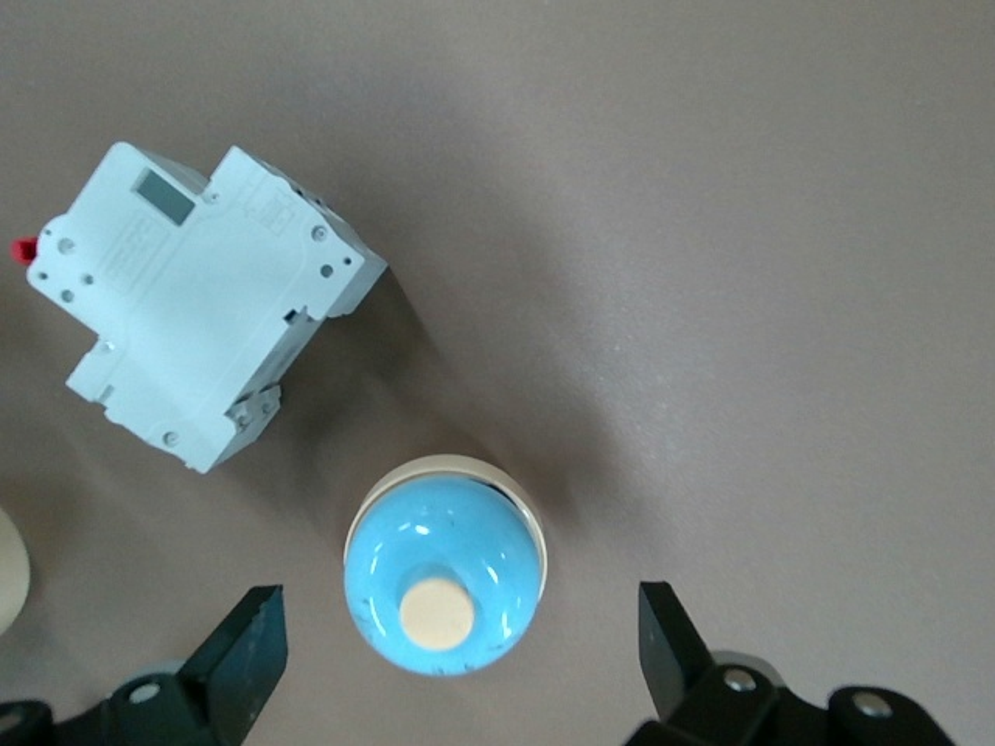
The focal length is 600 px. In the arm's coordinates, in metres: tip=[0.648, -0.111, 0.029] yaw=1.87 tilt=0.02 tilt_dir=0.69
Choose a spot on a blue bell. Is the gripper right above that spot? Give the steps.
Blue bell: pixel (443, 583)
Going straight down, the gripper lands at: (461, 594)
Gap right in the picture ~ -0.005 m
Gap up in the picture ~ 0.006 m
Picture right, in the arm's axes = (cos(yaw), sin(yaw)) = (cos(1.87), sin(1.87)) = (-0.295, 0.956)
Picture up, in the arm's axes = (-sin(yaw), cos(yaw)) = (-0.956, -0.295)
Move = gap right * picture right + gap up * picture up = -0.005 * (-0.295, 0.956) + 0.006 * (-0.956, -0.295) = (-0.004, -0.007) m
New position = tip + move = (0.648, -0.111) + (-0.004, -0.007) = (0.644, -0.118) m
Distance to move = sqrt((-0.004)**2 + (-0.007)**2) = 0.008 m
Lined up (within 0.02 m)? 0.008 < 0.02, so yes
